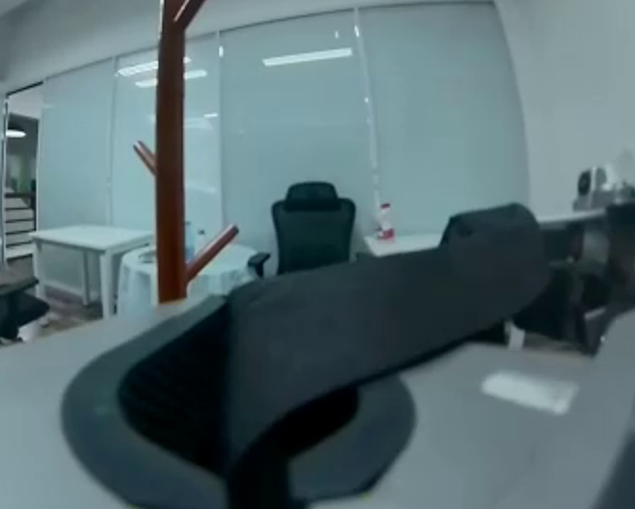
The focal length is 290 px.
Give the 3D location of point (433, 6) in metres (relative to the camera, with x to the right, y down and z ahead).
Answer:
(1.051, -1.756, 1.726)

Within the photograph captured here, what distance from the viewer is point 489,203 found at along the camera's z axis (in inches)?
81.43

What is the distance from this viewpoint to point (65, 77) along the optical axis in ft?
5.996

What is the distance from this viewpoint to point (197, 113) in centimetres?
191.9

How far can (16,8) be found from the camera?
142.4 cm

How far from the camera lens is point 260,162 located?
6.601 ft

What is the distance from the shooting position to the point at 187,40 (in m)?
1.769

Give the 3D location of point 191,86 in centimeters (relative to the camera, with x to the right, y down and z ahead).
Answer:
(-96.1, -132.1, 186.7)

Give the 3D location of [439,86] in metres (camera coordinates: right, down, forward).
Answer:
(0.952, -1.119, 1.882)

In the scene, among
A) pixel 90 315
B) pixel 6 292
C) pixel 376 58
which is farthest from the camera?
pixel 90 315

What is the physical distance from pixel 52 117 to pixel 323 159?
2.894 m

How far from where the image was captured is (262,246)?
2.151 metres

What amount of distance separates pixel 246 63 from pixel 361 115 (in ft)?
3.176

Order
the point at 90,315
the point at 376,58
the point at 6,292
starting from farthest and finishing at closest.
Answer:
the point at 90,315 > the point at 376,58 > the point at 6,292

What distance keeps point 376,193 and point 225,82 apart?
141.7cm

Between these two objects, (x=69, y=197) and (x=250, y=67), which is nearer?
(x=250, y=67)

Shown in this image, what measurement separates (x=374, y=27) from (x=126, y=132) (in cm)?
227.0

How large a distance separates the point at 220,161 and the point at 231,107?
433 millimetres

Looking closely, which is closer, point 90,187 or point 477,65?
point 477,65

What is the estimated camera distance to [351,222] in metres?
1.906

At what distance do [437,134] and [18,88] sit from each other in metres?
4.606

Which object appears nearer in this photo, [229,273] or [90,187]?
[229,273]

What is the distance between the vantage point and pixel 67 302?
2.186m
